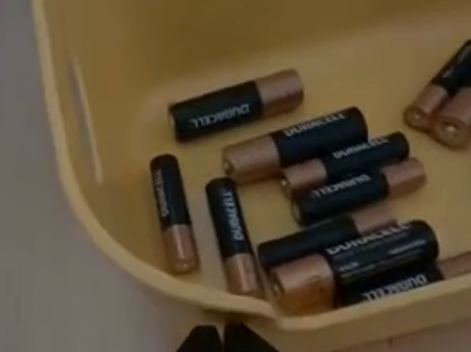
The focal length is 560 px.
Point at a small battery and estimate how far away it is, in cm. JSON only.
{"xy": [253, 160], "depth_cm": 18.9}
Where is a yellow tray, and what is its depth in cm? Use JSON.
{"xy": [176, 16], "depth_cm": 19.7}
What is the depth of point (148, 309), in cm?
18.1
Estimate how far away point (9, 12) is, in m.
0.27
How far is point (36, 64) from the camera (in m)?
0.25
